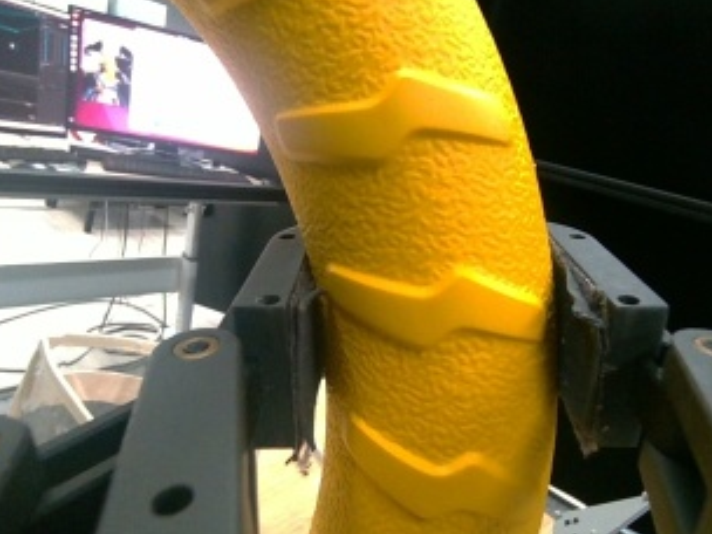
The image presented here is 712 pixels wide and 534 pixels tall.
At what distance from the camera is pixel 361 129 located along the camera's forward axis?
7.4cm

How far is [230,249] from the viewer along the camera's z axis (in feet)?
7.34

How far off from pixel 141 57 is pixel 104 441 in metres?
1.93

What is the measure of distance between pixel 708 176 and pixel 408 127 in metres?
1.25

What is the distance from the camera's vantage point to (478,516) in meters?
0.09

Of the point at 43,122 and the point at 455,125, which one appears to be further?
the point at 43,122

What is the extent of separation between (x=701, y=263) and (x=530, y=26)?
2.405 feet

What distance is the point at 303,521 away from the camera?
0.52 meters

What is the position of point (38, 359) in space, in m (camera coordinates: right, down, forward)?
(-0.216, 0.063, 0.363)

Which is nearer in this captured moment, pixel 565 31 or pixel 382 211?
pixel 382 211

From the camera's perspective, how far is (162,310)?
2378 millimetres

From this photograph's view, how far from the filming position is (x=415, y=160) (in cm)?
7.5

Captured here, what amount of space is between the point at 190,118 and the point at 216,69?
0.658 ft

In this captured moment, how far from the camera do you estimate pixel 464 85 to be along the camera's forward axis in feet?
0.24

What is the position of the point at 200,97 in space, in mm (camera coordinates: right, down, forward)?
(-550, -606, 1863)

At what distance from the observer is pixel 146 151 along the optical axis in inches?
71.59
